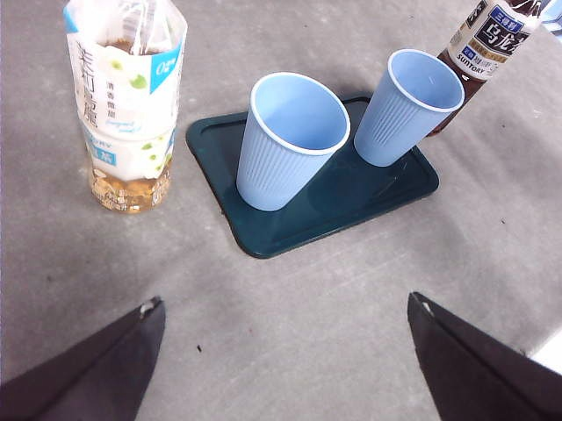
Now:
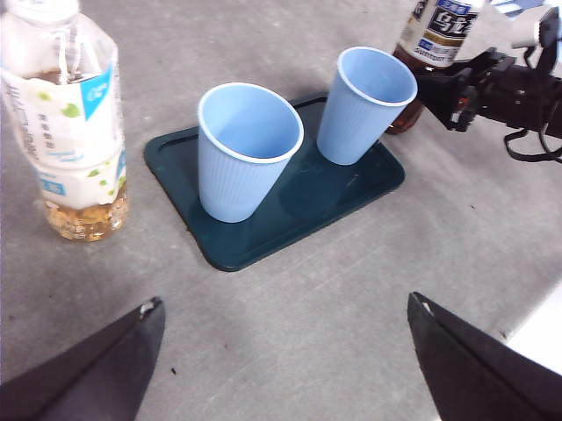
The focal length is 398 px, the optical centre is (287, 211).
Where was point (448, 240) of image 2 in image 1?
[476, 253]
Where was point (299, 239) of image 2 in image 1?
[329, 235]
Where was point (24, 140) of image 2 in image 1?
[86, 107]
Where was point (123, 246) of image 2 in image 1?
[160, 222]
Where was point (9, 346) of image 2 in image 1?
[44, 306]
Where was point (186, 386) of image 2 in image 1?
[210, 364]
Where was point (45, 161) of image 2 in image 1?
[103, 130]
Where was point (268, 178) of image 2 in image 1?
[309, 170]
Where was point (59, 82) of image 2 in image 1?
[132, 53]
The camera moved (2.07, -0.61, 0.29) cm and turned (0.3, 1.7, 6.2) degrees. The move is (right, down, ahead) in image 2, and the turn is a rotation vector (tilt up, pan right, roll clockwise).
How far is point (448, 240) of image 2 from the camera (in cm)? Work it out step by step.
In image 1: (476, 253)
Lens distortion: small
With the camera's turn undone = (476, 253) rotated by (-0.3, -1.7, -6.2) degrees = (465, 235)
Shift in x = 465 − 448 = 17 px
Pixels from centre = 465 − 287 = 178 px
Depth = (focal length × move right − pixels from centre × move ahead) / shift = (398 × 2.07 − 178 × 0.29) / 17 = (823.86 − 51.62) / 17 = 772.24 / 17 = 45.4 cm
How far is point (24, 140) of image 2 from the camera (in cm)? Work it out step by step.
In image 1: (86, 107)
Lens distortion: small
With the camera's turn undone = (86, 107) rotated by (-0.3, -1.7, -6.2) degrees = (61, 131)
Shift in x = 61 − 24 = 37 px
Pixels from centre = 61 − 287 = -226 px
Depth = (focal length × move right − pixels from centre × move ahead) / shift = (398 × 2.07 − (-226) × 0.29) / 37 = (823.86 − (-65.54)) / 37 = 889.4 / 37 = 24.0 cm
